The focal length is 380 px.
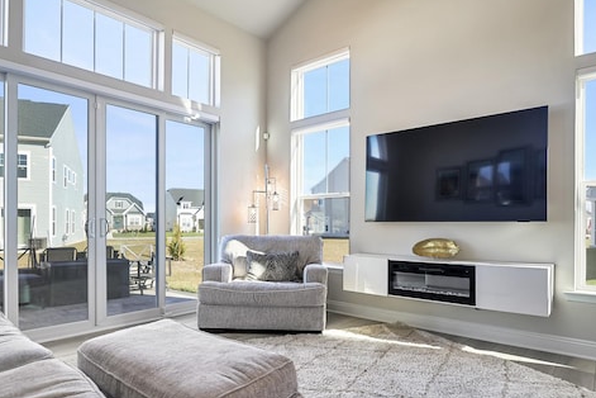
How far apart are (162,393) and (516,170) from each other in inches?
124

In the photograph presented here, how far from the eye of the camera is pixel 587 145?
316cm

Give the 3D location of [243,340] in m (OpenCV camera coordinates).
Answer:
(-0.47, 1.21, 3.18)

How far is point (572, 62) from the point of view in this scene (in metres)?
3.15

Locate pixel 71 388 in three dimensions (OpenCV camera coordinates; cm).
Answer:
(-77, 65, 123)

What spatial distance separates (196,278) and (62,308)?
1.53 meters

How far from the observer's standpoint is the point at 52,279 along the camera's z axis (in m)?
3.26

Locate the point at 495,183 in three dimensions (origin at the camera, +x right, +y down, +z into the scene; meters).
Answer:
(1.69, -0.13, 3.39)

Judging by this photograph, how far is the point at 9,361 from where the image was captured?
1493 mm

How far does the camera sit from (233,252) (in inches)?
161

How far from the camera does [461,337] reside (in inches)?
136

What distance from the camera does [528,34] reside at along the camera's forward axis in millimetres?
3347

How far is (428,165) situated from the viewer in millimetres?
3779

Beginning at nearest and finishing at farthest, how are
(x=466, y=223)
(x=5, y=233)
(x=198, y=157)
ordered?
(x=5, y=233) → (x=466, y=223) → (x=198, y=157)

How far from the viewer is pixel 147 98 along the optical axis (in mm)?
3921

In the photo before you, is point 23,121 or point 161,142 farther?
point 161,142

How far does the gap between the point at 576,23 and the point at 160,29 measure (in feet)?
12.4

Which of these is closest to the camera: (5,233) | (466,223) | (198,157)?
(5,233)

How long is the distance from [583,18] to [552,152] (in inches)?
42.1

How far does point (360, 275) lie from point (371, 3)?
9.63 feet

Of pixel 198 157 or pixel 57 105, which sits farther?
pixel 198 157

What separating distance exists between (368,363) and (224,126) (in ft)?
10.6
